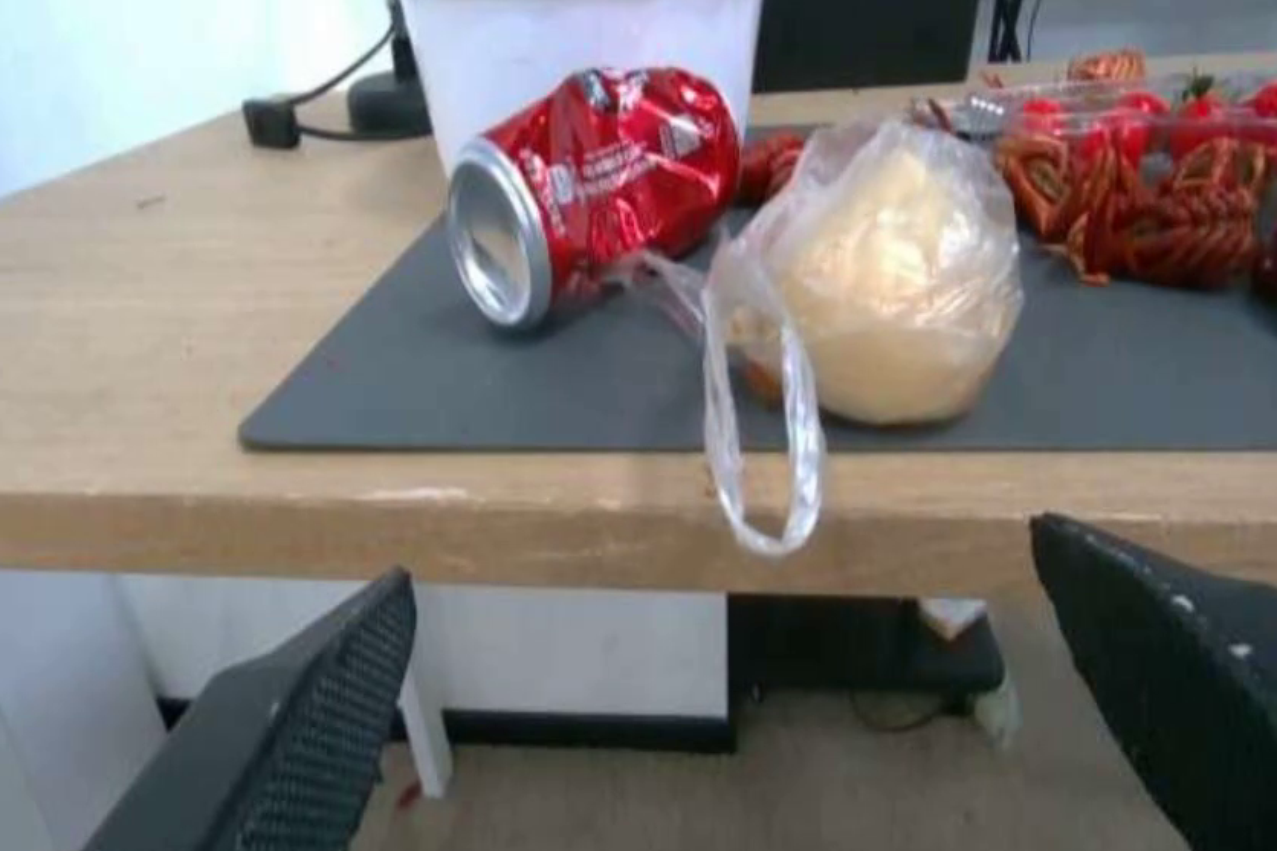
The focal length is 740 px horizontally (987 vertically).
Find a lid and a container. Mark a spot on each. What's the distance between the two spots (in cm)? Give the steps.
Lid: at (497, 232), depth ≈ 26.7 cm
Container: at (512, 19), depth ≈ 35.0 cm
Difference across the image ≈ 10.1 cm
Depth difference = 35.0 - 26.7 = 8.3 cm
Straight-line distance = √(difference across the image² + depth difference²) = √(10.1² + 8.3²) = 13.1 cm
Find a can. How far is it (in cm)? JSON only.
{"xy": [619, 164], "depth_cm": 30.8}
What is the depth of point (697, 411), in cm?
23.8
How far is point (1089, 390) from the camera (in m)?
0.229
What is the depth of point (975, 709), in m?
1.176
